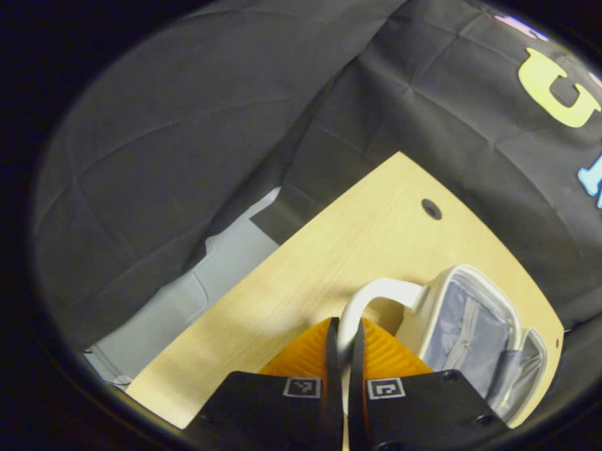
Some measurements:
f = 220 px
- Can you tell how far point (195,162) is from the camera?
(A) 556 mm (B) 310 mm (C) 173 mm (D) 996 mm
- (A)
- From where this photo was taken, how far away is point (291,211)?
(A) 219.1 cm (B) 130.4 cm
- (B)
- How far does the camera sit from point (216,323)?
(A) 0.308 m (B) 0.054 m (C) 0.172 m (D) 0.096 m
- (C)
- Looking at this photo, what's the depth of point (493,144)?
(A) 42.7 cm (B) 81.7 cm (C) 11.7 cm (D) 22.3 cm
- (A)
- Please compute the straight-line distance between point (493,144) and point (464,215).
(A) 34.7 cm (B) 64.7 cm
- (A)
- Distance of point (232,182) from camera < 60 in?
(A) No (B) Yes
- (B)
